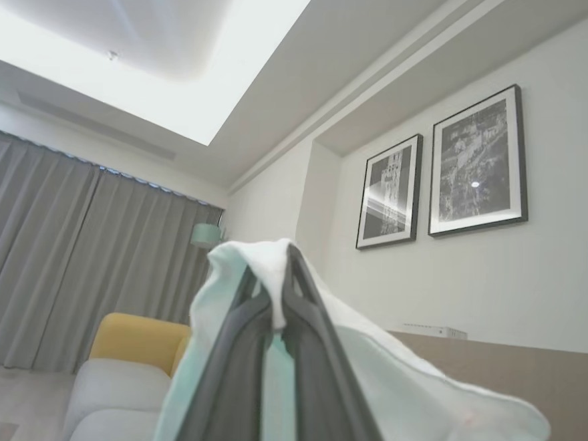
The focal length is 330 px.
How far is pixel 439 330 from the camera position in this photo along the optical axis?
3.781 feet

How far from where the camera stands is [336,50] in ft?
6.38

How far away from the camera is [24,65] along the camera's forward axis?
239.8cm

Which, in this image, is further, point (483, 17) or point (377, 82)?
point (377, 82)

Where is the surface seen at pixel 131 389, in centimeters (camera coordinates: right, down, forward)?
(-80.7, 84.8, 154.6)

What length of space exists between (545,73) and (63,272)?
12.262ft

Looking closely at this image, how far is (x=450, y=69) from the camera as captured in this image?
5.403 ft

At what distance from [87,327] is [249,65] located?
2769mm

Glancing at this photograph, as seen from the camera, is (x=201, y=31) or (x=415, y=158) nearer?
(x=415, y=158)

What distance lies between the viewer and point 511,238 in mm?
1244

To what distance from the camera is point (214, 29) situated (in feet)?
6.67

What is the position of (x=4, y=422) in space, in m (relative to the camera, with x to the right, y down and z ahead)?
(-1.566, 1.097, 1.576)

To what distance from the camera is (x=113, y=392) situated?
57.11 inches

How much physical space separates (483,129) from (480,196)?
325mm

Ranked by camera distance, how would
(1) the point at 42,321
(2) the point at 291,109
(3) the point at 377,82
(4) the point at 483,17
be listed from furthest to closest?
(1) the point at 42,321
(2) the point at 291,109
(3) the point at 377,82
(4) the point at 483,17

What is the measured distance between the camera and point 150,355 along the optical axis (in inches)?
95.04

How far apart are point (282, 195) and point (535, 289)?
67.79 inches
